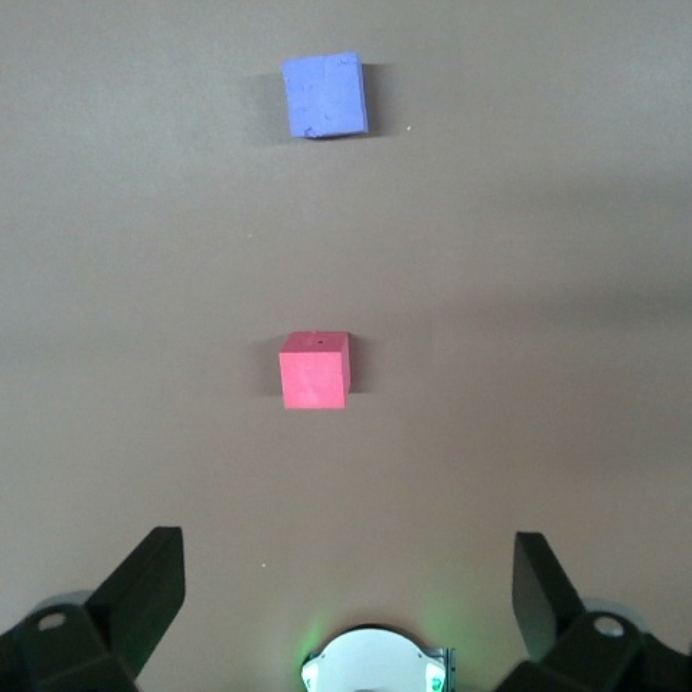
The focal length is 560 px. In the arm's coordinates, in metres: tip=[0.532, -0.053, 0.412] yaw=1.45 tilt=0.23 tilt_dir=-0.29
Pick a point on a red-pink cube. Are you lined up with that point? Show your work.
Red-pink cube: at (313, 371)
Spot straight below the gripper: (390, 285)
Error right in the picture ≈ -0.074 m
Error up in the picture ≈ -0.072 m
Picture right, in the arm's axes = (cos(yaw), sin(yaw)) = (cos(1.45), sin(1.45)) = (0.121, 0.993)
Picture up, in the arm's axes = (-sin(yaw), cos(yaw)) = (-0.993, 0.121)
Move = error right * picture right + error up * picture up = -0.074 * (0.121, 0.993) + (-0.072) * (-0.993, 0.121) = (0.063, -0.082) m
Target = tip + move = (0.532, -0.053) + (0.063, -0.082) = (0.595, -0.135) m
Distance to move = sqrt(0.063^2 + (-0.082)^2) = 0.103 m
Lined up (within 0.02 m)? 0.103 >= 0.02, so no
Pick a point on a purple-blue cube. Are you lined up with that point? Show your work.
Purple-blue cube: at (323, 95)
Spot straight below the gripper: (390, 285)
Error right in the picture ≈ -0.051 m
Error up in the picture ≈ 0.169 m
Picture right, in the arm's axes = (cos(yaw), sin(yaw)) = (cos(1.45), sin(1.45)) = (0.121, 0.993)
Picture up, in the arm's axes = (-sin(yaw), cos(yaw)) = (-0.993, 0.121)
Move = error right * picture right + error up * picture up = -0.051 * (0.121, 0.993) + 0.169 * (-0.993, 0.121) = (-0.174, -0.030) m
Target = tip + move = (0.532, -0.053) + (-0.174, -0.030) = (0.358, -0.083) m
Distance to move = sqrt((-0.174)^2 + (-0.030)^2) = 0.177 m
Lined up (within 0.02 m)? 0.177 >= 0.02, so no
